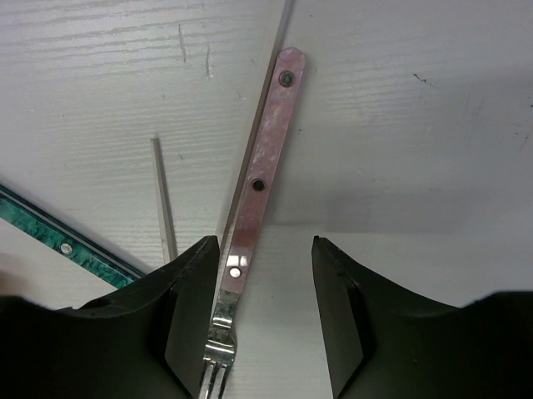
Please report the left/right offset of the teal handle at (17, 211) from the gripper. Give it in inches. Something like 4.9 inches to the left.
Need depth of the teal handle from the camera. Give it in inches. It's 6.4 inches away.
